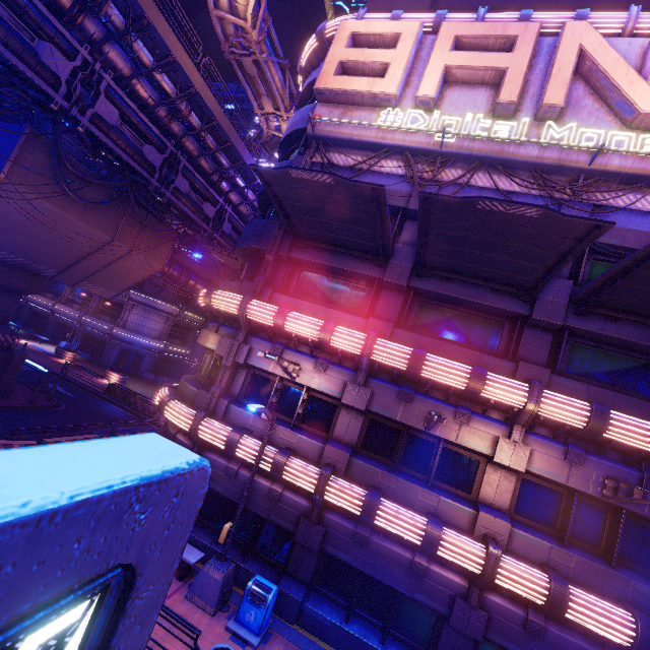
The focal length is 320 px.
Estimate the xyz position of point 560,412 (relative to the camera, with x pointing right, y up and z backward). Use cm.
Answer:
(662, -248, -916)

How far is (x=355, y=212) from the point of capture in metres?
10.1

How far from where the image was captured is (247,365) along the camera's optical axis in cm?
1300

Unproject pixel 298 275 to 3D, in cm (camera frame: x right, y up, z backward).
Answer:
(-113, 207, -1366)

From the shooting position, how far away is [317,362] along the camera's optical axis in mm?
11938

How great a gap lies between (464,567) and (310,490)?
5057 millimetres

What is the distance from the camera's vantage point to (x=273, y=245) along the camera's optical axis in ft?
43.9

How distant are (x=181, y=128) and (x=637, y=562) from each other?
2591cm

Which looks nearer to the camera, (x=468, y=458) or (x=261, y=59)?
(x=468, y=458)

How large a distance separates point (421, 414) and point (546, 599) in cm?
533

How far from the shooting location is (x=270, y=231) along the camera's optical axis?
13578 millimetres

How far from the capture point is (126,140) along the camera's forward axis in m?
15.8

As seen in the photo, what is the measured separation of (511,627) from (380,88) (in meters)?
17.7

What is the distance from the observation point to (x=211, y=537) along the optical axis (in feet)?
38.8

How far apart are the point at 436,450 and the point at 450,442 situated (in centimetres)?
59

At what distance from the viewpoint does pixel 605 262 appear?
11117mm

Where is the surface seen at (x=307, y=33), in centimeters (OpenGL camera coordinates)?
(-361, 5924, -6594)

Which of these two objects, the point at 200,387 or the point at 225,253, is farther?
the point at 225,253

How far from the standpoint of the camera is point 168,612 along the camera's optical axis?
761cm

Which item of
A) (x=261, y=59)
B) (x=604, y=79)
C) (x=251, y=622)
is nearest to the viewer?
(x=251, y=622)

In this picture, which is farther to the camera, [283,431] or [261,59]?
[261,59]

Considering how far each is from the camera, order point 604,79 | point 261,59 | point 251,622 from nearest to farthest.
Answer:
point 251,622 < point 604,79 < point 261,59

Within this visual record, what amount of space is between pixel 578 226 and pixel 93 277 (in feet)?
83.9
